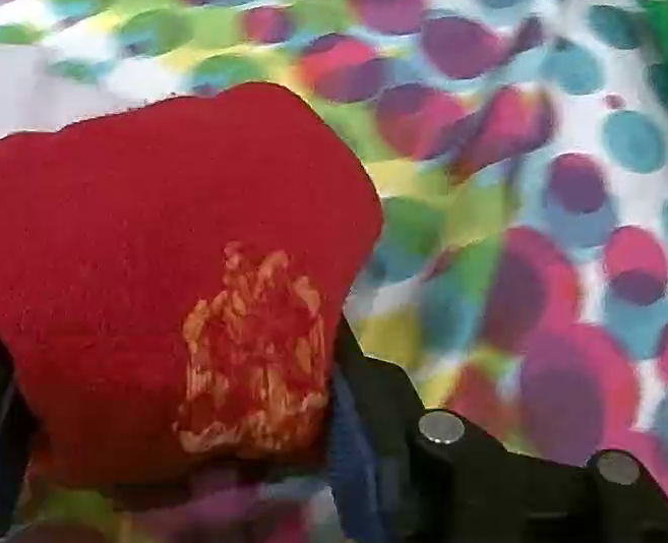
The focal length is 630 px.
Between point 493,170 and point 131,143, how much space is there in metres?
0.08

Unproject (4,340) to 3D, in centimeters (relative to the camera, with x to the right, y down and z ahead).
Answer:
(-4.6, 1.1, 8.1)

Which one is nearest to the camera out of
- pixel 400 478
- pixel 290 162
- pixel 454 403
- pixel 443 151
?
pixel 400 478

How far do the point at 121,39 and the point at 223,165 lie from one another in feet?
0.36

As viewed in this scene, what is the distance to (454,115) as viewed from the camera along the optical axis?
6.74 inches

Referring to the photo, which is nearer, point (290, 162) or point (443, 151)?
point (290, 162)

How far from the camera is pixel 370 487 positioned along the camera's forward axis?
78mm

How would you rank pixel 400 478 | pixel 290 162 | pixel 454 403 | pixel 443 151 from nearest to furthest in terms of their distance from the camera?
1. pixel 400 478
2. pixel 290 162
3. pixel 454 403
4. pixel 443 151

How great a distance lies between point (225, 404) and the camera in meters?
0.09

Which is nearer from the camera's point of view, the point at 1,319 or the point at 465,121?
the point at 1,319

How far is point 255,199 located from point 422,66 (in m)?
0.11

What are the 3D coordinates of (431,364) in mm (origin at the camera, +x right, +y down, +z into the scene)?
(19, 18, 120)

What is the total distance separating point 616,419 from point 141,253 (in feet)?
0.37

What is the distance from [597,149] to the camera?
17.1 centimetres

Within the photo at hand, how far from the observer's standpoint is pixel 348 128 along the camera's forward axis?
0.17 metres

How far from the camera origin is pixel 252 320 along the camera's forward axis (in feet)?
0.30

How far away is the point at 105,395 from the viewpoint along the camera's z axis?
8.3 centimetres

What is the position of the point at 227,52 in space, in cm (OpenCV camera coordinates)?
(-3.1, -6.5, 17.7)

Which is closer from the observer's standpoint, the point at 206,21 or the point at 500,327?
the point at 500,327

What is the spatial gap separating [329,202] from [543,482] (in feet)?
0.18

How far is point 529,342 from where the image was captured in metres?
0.14

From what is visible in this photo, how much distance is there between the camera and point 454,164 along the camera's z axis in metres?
0.16
